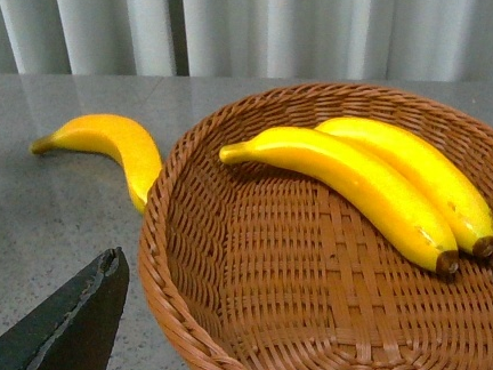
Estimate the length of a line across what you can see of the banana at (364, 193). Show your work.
True span ≈ 16.8 cm
Opposite edges: (255, 136), (454, 241)
Apparent span = √((454 - 255)² + (241 - 136)²) = 225 px
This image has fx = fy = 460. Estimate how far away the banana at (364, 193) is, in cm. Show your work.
Depth = focal length × true span / apparent span = 460 × 16.8 / 225 = 34.3 cm
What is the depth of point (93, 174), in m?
0.424
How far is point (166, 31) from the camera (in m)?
0.632
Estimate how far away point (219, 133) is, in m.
0.374
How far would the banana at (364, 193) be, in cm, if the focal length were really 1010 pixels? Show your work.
Depth = focal length × true span / apparent span = 1010 × 16.8 / 225 = 75.4 cm
